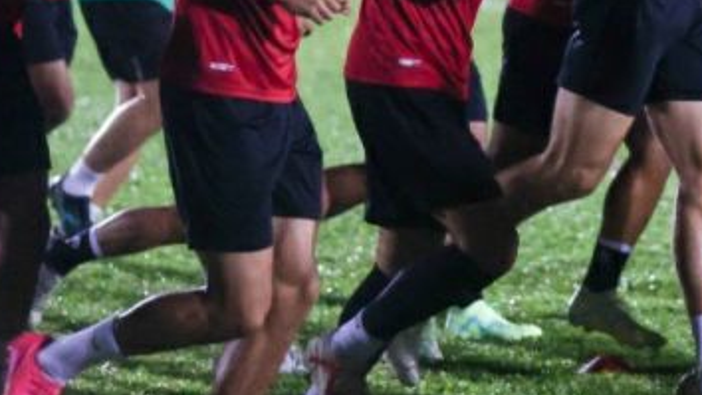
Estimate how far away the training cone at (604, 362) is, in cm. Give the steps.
Edge pixels: (577, 368), (633, 366)
Actual span ~ 17.8 cm
Span in pixels = sqrt((633 - 577)**2 + (368 - 366)**2) = 56 px
Focal length ~ 5050 px
Distance from the camera = focal length * actual span / span in pixels = 5050 * 17.8 / 56 = 1605.2 cm
